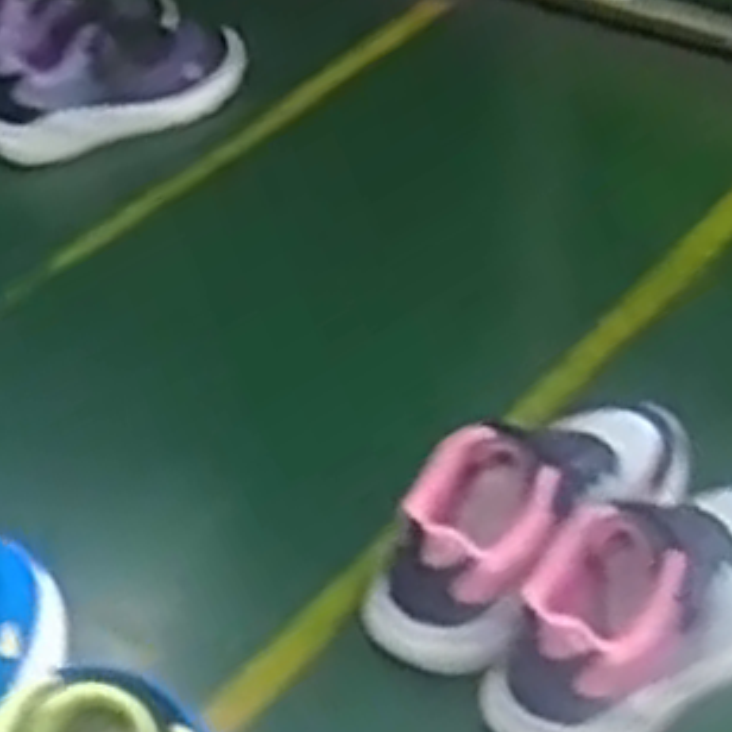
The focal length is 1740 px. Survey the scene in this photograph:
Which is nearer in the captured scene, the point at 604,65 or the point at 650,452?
the point at 650,452

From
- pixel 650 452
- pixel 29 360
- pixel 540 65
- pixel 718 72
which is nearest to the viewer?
pixel 650 452

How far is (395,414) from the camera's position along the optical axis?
5.239ft

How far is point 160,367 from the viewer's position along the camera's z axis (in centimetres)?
166.5

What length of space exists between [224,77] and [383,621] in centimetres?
53.1

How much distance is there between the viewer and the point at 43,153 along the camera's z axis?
1.24 meters

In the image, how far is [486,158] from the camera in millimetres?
1419

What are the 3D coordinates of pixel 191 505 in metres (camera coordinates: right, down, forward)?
(-0.172, 0.136, 1.715)

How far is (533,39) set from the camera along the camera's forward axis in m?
1.33

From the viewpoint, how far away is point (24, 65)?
1.21 m

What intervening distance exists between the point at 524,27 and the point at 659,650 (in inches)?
25.96

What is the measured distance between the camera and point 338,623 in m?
0.85

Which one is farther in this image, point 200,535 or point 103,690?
point 200,535

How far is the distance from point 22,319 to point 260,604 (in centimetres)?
36.6

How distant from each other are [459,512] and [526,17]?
0.57 meters

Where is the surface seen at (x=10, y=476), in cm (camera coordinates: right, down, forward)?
(-35.1, 10.9, 172.2)

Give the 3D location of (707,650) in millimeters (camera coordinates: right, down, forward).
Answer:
(160, 133, 832)

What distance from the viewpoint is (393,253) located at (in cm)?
152.3

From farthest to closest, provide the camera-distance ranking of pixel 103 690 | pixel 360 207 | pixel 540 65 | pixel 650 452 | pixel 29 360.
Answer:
pixel 29 360 → pixel 360 207 → pixel 540 65 → pixel 650 452 → pixel 103 690

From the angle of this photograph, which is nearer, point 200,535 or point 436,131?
point 436,131

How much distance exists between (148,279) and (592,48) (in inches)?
20.85

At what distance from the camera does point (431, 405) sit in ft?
5.18

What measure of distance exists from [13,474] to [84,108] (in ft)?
1.97
